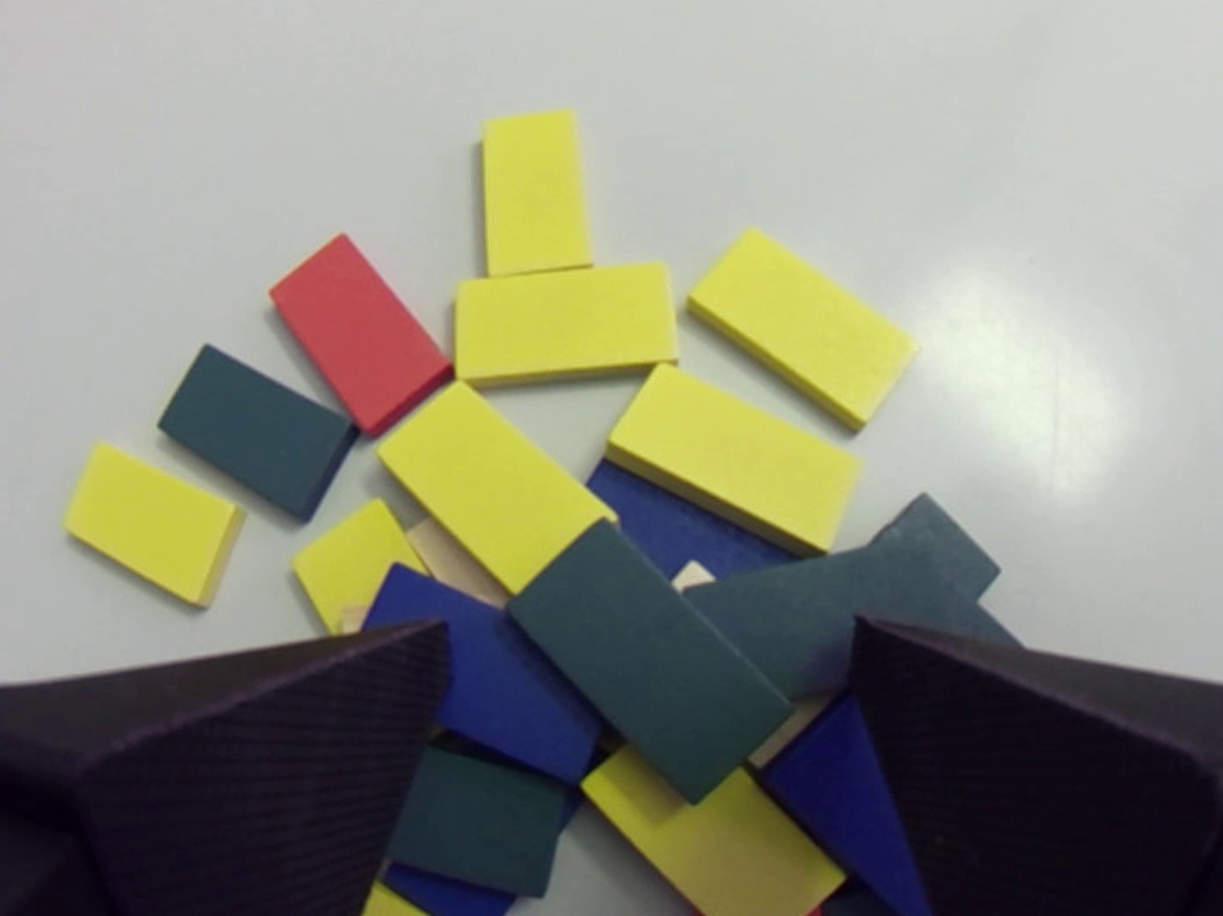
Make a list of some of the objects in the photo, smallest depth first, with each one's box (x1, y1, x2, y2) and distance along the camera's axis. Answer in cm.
1. dark green block: [389, 747, 567, 897]; 11.5 cm
2. dark green block: [508, 522, 789, 801]; 11.6 cm
3. blue block: [363, 565, 600, 783]; 11.7 cm
4. yellow block: [377, 382, 614, 593]; 13.2 cm
5. yellow block: [293, 499, 424, 632]; 13.4 cm
6. yellow block: [407, 518, 509, 607]; 13.4 cm
7. blue block: [586, 461, 794, 579]; 13.5 cm
8. yellow block: [609, 366, 860, 553]; 13.6 cm
9. yellow block: [65, 443, 244, 605]; 13.6 cm
10. dark green block: [159, 345, 358, 520]; 14.1 cm
11. red block: [270, 234, 452, 434]; 14.6 cm
12. yellow block: [687, 229, 916, 429]; 14.7 cm
13. yellow block: [454, 263, 677, 386]; 14.9 cm
14. yellow block: [483, 110, 591, 277]; 16.0 cm

